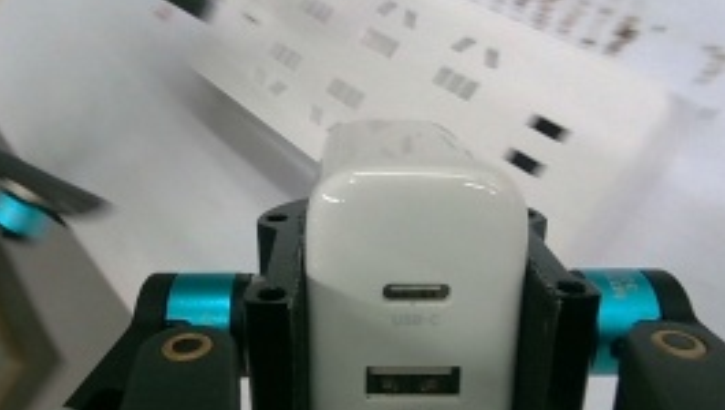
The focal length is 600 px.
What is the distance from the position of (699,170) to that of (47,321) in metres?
1.629

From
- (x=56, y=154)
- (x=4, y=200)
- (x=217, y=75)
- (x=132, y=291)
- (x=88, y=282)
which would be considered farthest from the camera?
(x=88, y=282)

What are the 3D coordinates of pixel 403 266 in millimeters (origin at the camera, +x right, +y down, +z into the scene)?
(6, 9, 84)

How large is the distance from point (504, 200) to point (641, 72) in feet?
0.561

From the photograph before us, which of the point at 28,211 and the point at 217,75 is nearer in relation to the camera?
the point at 28,211

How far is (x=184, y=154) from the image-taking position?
0.331m

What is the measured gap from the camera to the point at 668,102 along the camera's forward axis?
0.189 m

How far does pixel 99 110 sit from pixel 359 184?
13.79 inches

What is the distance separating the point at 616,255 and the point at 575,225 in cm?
3.1

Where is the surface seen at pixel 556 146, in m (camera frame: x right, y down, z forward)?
(0.065, -0.020, 0.202)

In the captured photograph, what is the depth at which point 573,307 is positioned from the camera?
0.258 feet

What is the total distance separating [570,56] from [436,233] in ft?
0.491

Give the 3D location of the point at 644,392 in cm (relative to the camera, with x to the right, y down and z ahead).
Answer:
(3.1, 2.1, 6.7)

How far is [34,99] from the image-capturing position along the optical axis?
0.424 m

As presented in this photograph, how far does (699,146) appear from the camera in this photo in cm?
20.9

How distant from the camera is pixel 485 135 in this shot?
0.216 m

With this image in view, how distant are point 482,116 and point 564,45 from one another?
0.036 metres

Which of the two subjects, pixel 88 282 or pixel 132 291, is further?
pixel 88 282

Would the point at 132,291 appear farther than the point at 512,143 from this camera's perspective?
Yes

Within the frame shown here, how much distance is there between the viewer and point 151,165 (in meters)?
0.342

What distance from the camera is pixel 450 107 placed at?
0.739 ft

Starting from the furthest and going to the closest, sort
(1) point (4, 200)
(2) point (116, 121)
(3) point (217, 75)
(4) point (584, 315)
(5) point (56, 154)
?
1. (5) point (56, 154)
2. (2) point (116, 121)
3. (3) point (217, 75)
4. (1) point (4, 200)
5. (4) point (584, 315)

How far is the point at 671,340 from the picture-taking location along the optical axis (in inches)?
2.91
